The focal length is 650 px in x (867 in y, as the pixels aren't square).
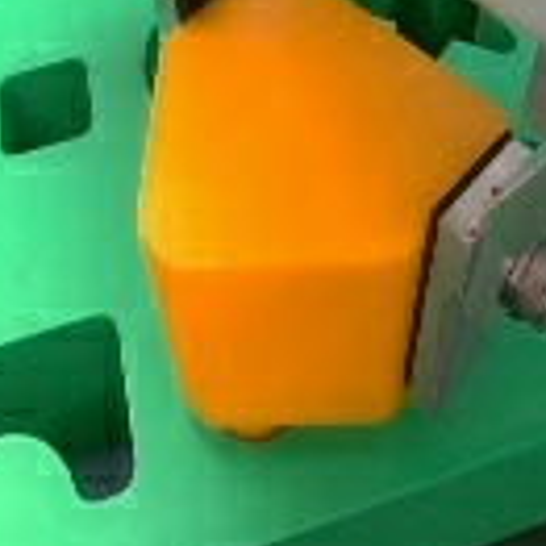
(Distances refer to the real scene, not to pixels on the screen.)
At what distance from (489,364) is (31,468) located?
0.357 feet

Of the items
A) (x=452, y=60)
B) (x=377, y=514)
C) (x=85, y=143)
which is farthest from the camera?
(x=452, y=60)

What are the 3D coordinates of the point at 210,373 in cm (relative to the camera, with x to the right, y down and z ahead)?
(-1.2, 1.5, 12.8)

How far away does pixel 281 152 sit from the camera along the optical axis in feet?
0.40

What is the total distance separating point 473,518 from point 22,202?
0.444ft

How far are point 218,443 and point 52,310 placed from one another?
0.166ft

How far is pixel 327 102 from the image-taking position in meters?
0.13

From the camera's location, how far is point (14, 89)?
20.7 cm

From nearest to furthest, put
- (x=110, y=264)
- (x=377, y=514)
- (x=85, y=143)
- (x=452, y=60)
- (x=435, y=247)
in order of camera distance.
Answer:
(x=435, y=247) < (x=377, y=514) < (x=110, y=264) < (x=85, y=143) < (x=452, y=60)

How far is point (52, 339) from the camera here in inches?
6.44

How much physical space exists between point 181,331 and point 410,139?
50mm

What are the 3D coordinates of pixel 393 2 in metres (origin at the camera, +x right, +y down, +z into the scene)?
(0.044, -0.073, 0.243)

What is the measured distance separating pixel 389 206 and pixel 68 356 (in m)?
0.09

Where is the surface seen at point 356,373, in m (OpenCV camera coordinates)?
(0.016, 0.015, 0.125)

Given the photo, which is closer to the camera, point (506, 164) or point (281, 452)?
point (506, 164)

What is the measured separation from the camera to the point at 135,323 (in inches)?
6.34

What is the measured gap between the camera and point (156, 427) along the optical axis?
14.8cm

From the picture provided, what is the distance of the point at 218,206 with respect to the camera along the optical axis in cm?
11.7

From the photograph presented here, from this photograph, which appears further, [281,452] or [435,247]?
[281,452]

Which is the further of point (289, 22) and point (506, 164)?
point (289, 22)

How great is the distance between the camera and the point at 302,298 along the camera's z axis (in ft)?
0.38

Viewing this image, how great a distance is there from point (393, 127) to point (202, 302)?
43 millimetres

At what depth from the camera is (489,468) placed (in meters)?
0.14
